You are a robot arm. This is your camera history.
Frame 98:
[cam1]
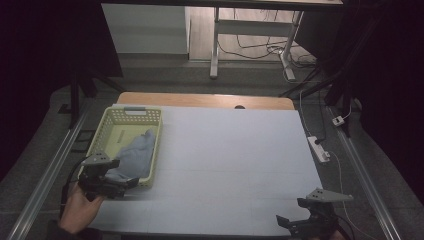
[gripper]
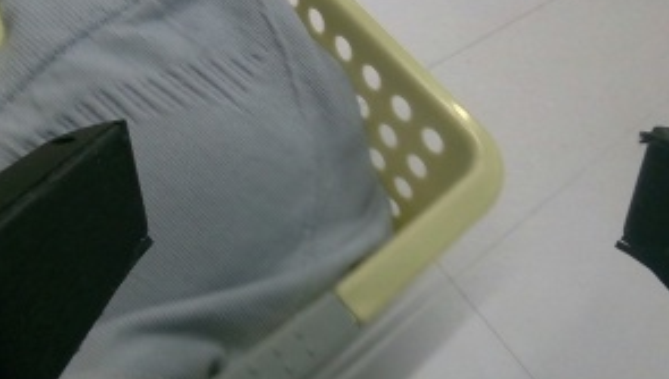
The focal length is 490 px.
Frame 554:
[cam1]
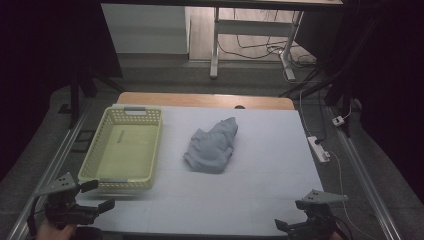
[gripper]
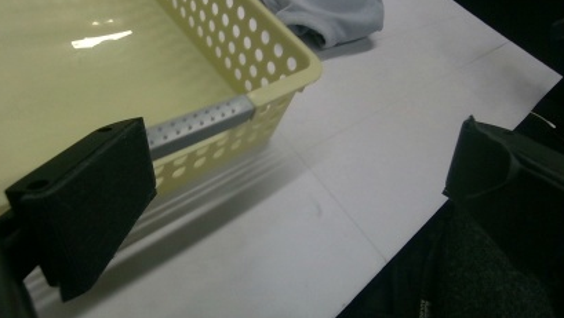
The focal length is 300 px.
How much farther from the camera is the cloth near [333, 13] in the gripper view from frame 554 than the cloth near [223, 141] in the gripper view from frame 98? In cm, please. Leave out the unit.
18.4
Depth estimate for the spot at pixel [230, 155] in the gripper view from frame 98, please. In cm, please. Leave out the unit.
15.0
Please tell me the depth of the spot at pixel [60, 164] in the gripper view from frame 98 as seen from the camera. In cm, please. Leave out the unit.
7.0
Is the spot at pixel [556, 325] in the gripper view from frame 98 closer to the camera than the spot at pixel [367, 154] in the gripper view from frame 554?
Yes.
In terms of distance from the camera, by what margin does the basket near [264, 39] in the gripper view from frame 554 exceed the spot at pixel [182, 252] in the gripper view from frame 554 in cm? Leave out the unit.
3.4
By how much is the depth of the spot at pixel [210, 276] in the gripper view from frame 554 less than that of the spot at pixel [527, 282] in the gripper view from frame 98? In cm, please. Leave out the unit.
3.3
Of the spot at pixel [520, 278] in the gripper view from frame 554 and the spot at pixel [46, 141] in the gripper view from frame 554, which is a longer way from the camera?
spot at pixel [520, 278] in the gripper view from frame 554
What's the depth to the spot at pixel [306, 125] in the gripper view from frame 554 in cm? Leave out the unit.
27.4
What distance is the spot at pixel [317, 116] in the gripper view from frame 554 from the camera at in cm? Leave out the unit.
28.5
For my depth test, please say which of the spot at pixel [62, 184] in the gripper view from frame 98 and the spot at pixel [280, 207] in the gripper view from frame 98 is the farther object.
spot at pixel [280, 207] in the gripper view from frame 98
